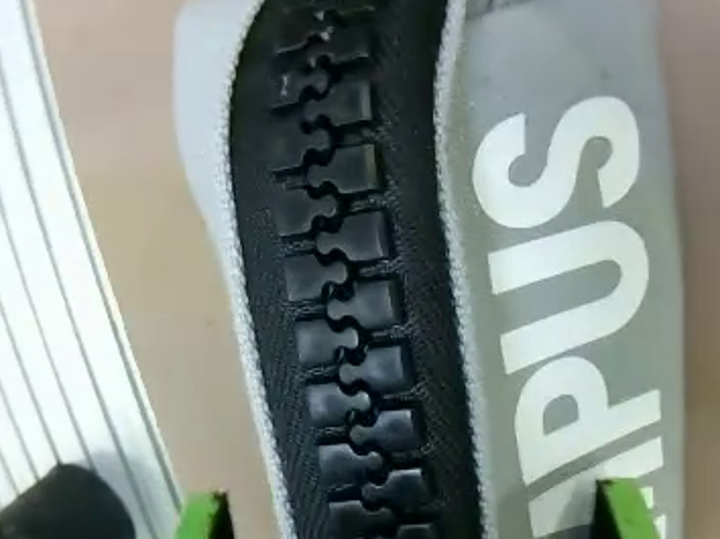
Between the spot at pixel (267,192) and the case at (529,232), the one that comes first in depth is the spot at pixel (267,192).
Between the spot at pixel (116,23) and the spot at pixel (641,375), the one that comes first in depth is the spot at pixel (641,375).
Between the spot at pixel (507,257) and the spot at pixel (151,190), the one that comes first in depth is the spot at pixel (507,257).
